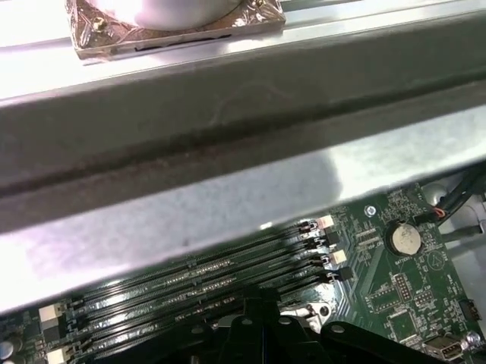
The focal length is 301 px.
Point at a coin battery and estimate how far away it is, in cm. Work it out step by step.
Pixel: (403, 239)
Endpoints: (395, 254), (410, 224)
Size in pixels = √((410 − 395)² + (254 − 224)²) = 34 px
Real size ≈ 2.2 cm
Depth = focal length × real size ÷ size in pixels = 301 × 2.2 ÷ 34 = 19.5 cm
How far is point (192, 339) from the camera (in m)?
0.097
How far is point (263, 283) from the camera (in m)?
0.175
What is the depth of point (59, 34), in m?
0.213
